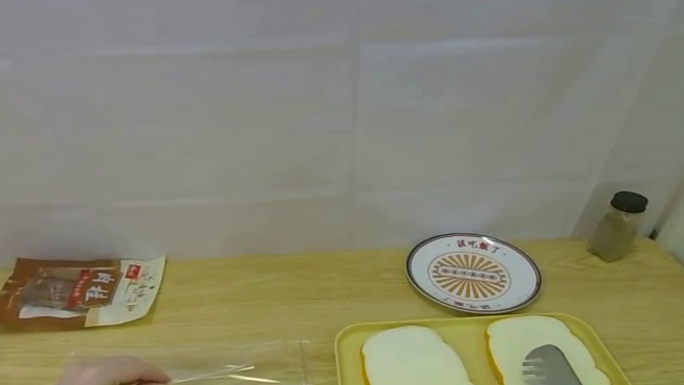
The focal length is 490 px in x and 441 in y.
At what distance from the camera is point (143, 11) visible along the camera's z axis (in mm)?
485

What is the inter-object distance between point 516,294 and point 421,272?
12.5cm

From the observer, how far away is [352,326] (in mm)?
558

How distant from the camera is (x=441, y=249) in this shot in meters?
0.707

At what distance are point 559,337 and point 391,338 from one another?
18.7 cm

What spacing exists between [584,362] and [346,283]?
0.296 metres

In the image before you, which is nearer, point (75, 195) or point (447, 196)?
point (75, 195)

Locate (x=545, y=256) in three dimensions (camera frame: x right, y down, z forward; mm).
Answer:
(292, 102, 705)

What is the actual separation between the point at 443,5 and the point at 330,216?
310 mm

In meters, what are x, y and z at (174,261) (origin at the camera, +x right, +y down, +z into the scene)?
(-0.236, 0.108, 0.687)

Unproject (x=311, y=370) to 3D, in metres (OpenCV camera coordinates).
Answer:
(-0.033, 0.218, 0.523)

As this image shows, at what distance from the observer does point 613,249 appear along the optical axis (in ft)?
2.307

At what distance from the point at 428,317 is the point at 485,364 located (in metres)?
0.099

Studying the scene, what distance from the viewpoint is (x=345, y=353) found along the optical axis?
522mm

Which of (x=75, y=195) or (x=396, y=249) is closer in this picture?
(x=75, y=195)

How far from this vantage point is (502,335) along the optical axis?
0.544 meters

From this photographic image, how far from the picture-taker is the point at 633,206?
670 mm

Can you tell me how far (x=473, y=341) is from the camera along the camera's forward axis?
1.762ft

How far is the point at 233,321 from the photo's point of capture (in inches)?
23.00

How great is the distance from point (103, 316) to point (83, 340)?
3.6cm
